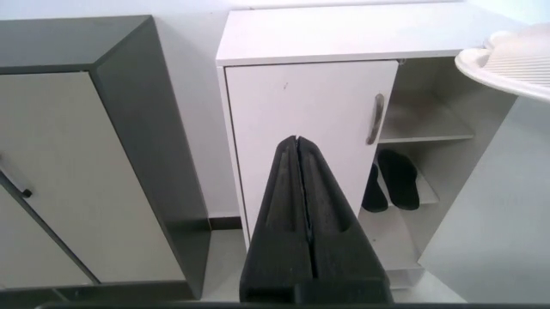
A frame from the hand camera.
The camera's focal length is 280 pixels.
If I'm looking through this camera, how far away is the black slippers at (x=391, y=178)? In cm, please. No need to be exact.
~74 cm

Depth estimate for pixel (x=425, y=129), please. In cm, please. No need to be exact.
~59 cm

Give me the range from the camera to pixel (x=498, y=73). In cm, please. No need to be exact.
~33 cm

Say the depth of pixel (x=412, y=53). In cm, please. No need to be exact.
~39 cm

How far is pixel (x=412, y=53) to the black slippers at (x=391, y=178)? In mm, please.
~424 mm

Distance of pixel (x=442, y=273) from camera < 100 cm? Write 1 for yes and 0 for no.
1

